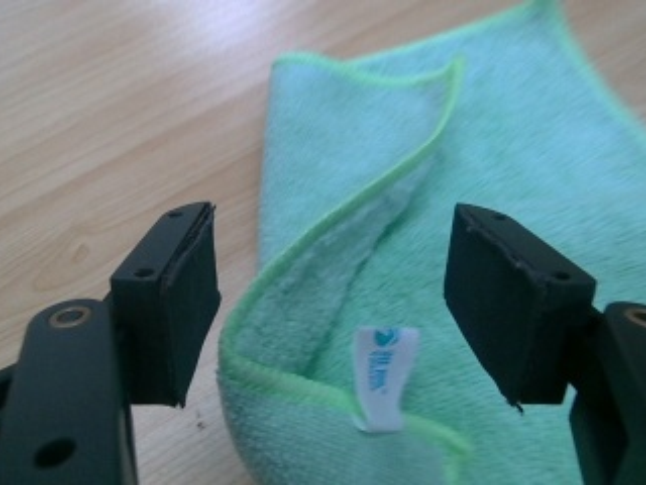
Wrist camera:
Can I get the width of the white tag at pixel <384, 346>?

0.7 in

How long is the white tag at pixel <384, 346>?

1.3 in

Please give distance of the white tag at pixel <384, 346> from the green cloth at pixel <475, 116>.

4.6 in

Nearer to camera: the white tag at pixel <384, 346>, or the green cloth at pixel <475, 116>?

the white tag

